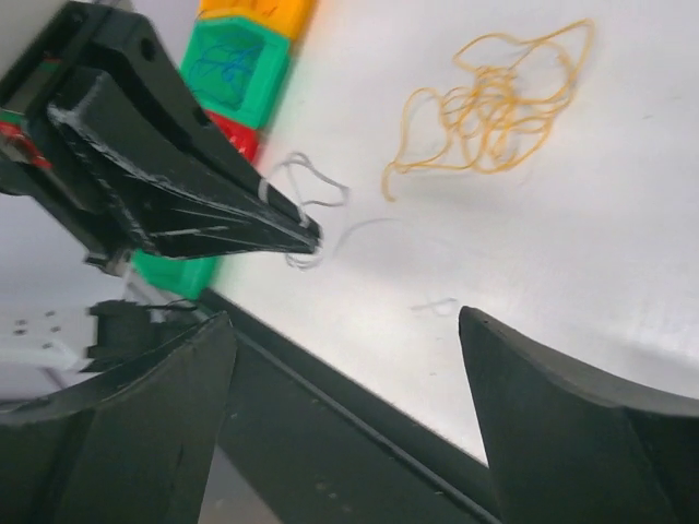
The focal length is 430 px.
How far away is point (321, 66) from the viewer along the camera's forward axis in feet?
1.70

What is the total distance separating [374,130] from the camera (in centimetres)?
43.6

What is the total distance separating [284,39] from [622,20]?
374mm

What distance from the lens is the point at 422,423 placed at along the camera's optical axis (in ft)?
1.11

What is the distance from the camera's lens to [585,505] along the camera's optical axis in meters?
0.07

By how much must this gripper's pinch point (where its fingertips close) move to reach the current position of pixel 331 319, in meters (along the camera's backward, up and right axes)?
(-0.280, -0.034, -0.018)

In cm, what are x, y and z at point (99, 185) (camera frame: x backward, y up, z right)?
(-16.6, 3.3, -9.8)

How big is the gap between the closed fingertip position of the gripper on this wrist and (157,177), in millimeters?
90

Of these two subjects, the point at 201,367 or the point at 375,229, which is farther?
the point at 375,229

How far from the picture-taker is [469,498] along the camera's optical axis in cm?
30.5

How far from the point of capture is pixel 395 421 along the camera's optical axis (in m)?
0.36

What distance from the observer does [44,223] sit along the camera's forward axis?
2.278 feet

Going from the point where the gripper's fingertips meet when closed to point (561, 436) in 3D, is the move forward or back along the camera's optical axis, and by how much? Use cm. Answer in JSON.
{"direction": "back", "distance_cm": 7.0}

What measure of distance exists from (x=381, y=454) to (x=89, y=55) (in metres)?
0.33

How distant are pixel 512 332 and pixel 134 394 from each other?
0.09 metres

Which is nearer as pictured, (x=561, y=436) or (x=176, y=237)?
(x=561, y=436)

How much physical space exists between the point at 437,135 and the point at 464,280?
13.6cm

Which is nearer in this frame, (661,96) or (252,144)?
(661,96)

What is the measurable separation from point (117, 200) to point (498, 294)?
25.5 centimetres

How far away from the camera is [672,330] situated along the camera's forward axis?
0.795ft

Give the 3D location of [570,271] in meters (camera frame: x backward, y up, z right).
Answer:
(-0.286, -0.002, 0.148)

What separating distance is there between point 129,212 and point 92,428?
13.7cm

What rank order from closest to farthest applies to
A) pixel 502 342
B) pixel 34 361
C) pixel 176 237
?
1. pixel 502 342
2. pixel 176 237
3. pixel 34 361

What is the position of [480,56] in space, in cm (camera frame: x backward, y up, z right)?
(-36.5, 18.3, 11.1)

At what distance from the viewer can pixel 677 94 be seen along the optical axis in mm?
262

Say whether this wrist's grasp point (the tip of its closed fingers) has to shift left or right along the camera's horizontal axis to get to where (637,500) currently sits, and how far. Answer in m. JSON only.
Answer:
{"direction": "right", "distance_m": 0.044}

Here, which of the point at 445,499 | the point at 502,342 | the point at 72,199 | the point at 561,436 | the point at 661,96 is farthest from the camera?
the point at 445,499
